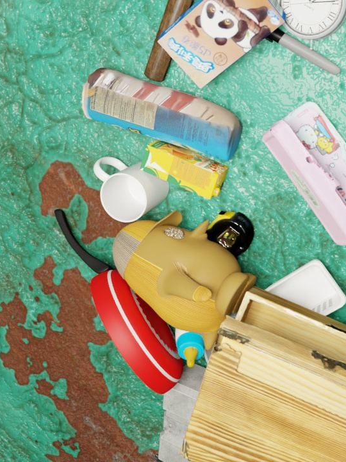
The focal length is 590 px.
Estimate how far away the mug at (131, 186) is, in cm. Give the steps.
Edges: (100, 189), (168, 189)
Physical size across the view ≈ 10.4 cm
Size in the image = 168 − 100 = 68 px
Depth = focal length × physical size / size in the image = 590 × 10.4 / 68 = 90.2 cm
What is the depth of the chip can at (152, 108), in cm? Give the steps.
Edges: (83, 88), (239, 137)
Physical size across the view ≈ 23.9 cm
Size in the image = √((239 − 83)² + (137 − 88)²) = 164 px
Depth = focal length × physical size / size in the image = 590 × 23.9 / 164 = 86.0 cm
